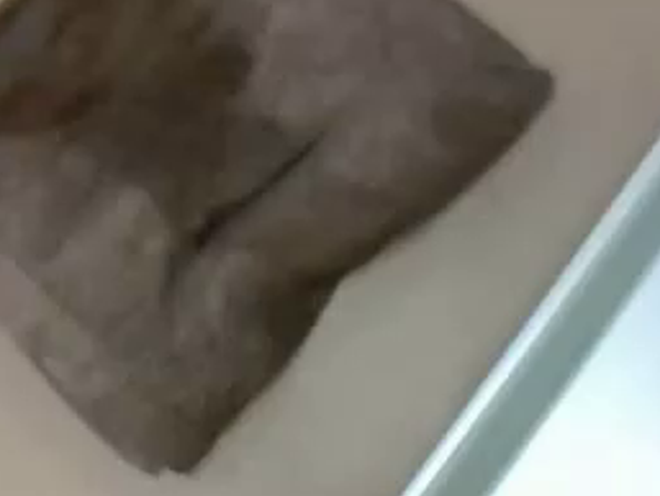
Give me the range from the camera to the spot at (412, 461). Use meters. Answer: 0.242 m
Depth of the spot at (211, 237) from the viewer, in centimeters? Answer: 25.8 cm
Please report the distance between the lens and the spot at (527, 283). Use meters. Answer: 0.254 m
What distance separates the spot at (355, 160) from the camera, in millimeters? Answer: 261 mm
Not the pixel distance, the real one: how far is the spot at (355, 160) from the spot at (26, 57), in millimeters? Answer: 114 mm
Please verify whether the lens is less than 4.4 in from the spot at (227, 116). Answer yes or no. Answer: no
